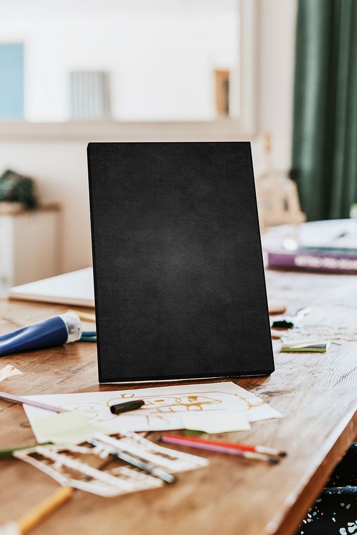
> What does the pink pencil located at (217, 449) measure across?
That'd be about 0.7 centimetres.
> need width of the black marker
roughly 1.0 centimetres
> how long the paper scrap on table located at (158, 405) is?
That's around 29.4 centimetres.
